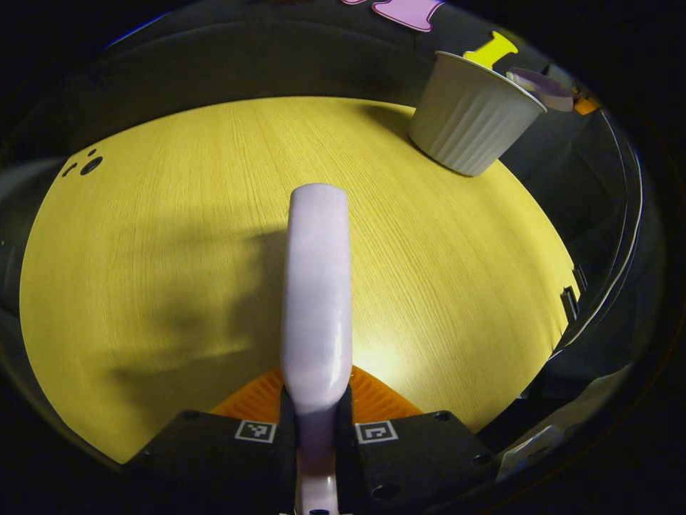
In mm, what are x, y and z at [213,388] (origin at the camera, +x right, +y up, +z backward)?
(-95, -115, -126)

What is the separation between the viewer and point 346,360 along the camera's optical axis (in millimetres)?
101

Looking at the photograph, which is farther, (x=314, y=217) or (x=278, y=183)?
(x=278, y=183)

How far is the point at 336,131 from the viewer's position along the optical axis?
29.9 cm

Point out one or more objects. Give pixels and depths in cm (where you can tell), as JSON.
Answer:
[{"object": "pale lilac broom", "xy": [318, 286], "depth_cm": 11.2}, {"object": "ribbed white bin", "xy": [471, 119], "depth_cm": 22.7}, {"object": "yellow table", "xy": [157, 236], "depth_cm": 16.5}, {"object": "dark clamp", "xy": [569, 301]}]

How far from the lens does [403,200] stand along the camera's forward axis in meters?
0.260

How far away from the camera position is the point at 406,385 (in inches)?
6.50

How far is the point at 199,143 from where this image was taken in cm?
23.1

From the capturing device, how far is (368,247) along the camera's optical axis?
0.216 meters

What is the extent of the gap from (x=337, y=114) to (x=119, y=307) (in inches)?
17.55

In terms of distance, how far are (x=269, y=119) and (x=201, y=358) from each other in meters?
0.372

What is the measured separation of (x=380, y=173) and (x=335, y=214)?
0.178m

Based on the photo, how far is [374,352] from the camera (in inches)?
6.79

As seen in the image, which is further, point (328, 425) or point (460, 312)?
point (460, 312)

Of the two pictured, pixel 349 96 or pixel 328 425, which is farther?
pixel 349 96

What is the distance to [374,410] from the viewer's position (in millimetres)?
79

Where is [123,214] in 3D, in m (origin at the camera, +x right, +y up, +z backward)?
(-0.240, 0.057, -0.160)

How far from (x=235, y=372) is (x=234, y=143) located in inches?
11.77
